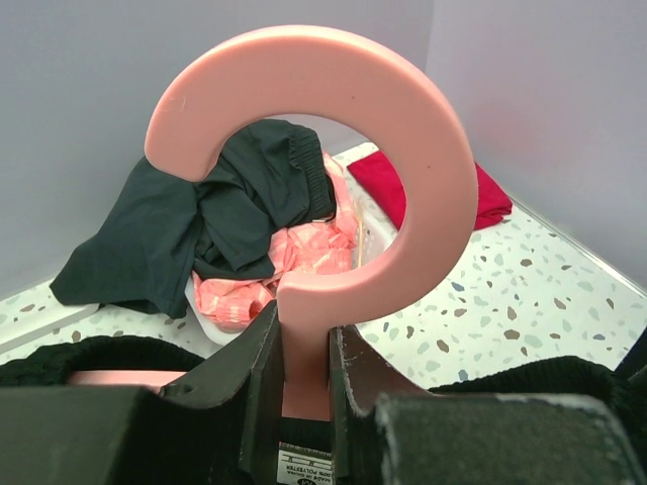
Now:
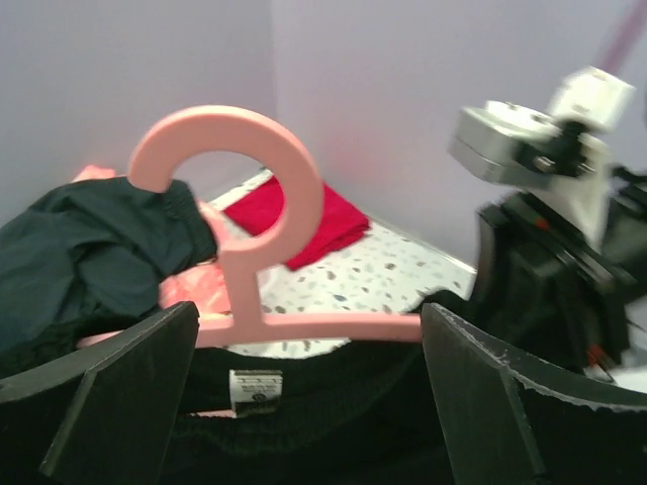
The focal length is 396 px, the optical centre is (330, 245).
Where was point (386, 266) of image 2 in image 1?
[521, 261]
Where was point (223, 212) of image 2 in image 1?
[348, 168]
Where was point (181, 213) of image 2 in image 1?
[304, 164]
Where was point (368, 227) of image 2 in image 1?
[509, 212]
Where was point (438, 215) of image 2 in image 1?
[603, 212]
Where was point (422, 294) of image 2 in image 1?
[560, 305]
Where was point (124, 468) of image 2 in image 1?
on the gripper
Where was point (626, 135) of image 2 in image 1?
out of view
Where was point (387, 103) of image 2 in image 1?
[569, 61]
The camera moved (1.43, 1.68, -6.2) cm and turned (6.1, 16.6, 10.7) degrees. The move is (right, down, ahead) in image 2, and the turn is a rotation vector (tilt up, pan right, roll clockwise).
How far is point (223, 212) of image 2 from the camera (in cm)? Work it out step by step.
Match in image 1: (348, 168)
Lens distortion: small
With the camera's turn undone = (348, 168) rotated by (-6.1, -16.6, -10.7) degrees = (221, 218)
Parallax in y = 218 − 212 = 6 px, too small to triangulate
Depth ≈ 82.4 cm
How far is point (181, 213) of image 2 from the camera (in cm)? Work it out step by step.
Match in image 1: (304, 164)
Lens distortion: small
With the camera's turn undone = (304, 164) rotated by (-6.1, -16.6, -10.7) degrees = (173, 221)
Parallax in x = 173 − 181 = -8 px, too small to triangulate
Depth ≈ 62.2 cm
